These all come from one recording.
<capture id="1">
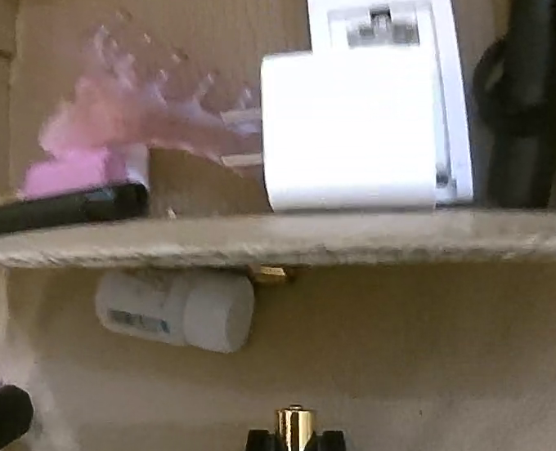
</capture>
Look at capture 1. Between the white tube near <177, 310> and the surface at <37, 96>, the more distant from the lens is the surface at <37, 96>.
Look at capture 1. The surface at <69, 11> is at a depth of 8.2 in.
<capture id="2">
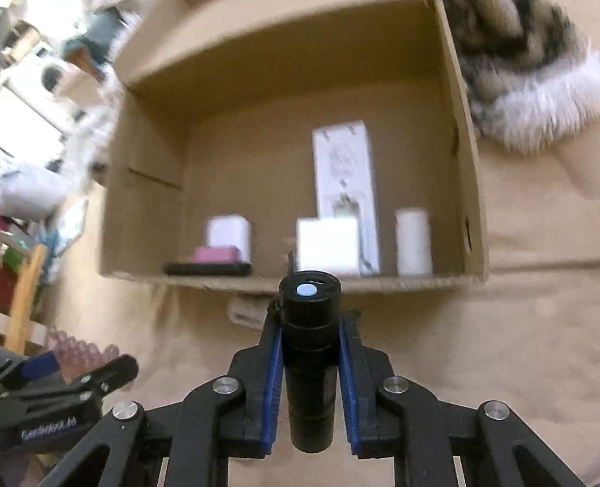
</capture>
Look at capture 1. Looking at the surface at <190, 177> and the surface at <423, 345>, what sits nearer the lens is the surface at <423, 345>.
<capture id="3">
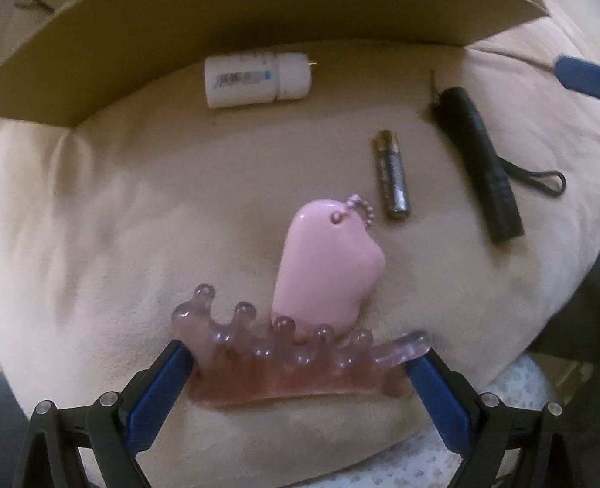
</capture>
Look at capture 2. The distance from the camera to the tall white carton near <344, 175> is 9.9 in.
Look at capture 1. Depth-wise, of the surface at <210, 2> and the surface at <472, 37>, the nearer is the surface at <472, 37>.
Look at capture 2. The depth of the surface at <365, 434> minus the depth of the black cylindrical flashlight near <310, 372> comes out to -1.7 in.
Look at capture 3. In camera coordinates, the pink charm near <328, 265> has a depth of 3.4 in.
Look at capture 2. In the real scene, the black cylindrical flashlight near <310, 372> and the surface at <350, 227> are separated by 5.2 in, point to point.
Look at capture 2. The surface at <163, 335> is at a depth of 11.6 in.
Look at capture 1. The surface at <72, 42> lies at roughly 8.1 in from the camera.
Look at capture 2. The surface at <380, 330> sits 8.9 in from the camera.
